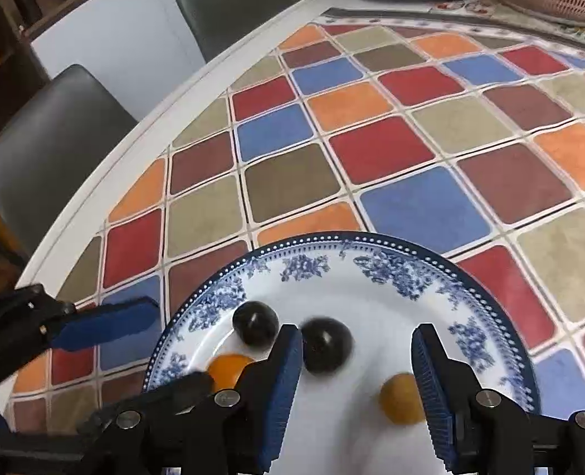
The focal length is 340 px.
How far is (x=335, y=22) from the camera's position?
452mm

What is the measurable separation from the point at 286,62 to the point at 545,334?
404 millimetres

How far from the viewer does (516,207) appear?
18.8cm

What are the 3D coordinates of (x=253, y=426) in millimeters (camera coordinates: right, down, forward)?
(-11, 45, 74)

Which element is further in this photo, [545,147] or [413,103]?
[413,103]

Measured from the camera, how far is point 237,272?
0.696 feet

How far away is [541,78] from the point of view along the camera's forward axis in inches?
10.13

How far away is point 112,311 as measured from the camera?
0.143 meters

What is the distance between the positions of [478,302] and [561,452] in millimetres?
107

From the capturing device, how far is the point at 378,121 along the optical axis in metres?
0.276

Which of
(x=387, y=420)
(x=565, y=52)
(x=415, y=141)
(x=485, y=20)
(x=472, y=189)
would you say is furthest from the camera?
(x=485, y=20)

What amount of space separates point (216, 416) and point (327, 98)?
308 mm

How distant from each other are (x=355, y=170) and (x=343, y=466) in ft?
0.647

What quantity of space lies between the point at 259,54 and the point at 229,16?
300 mm

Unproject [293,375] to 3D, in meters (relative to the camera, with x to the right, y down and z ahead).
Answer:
(-0.001, 0.043, 0.103)

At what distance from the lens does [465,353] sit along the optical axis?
0.476 ft

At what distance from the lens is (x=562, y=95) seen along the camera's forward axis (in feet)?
0.771

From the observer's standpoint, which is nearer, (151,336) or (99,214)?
(151,336)

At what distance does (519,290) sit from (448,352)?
0.188ft

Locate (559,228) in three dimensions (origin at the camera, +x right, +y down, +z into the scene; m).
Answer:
(0.167, -0.007, 0.169)

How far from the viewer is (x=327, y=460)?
0.465ft

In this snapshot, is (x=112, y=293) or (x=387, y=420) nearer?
(x=387, y=420)

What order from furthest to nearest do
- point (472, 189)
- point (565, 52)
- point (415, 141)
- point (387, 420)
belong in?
point (565, 52) → point (415, 141) → point (472, 189) → point (387, 420)
